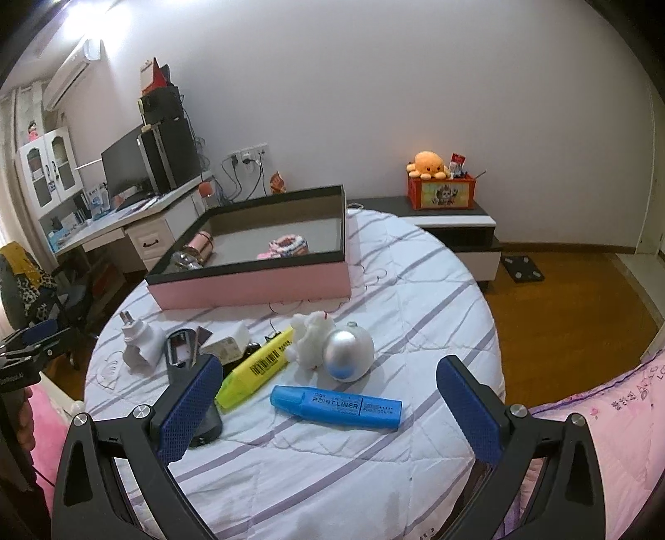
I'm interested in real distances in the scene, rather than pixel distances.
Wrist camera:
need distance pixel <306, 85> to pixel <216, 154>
26 in

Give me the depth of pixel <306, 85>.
39 in or so.

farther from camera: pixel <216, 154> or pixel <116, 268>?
Pixel <116, 268> is more distant.

